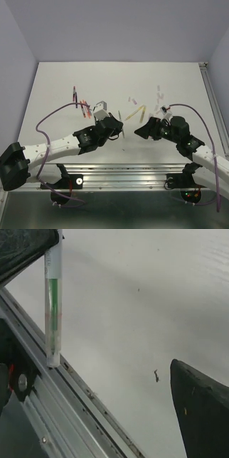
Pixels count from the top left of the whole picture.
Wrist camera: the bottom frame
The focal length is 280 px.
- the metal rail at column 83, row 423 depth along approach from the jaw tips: 6 centimeters
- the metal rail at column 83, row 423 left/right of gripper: left
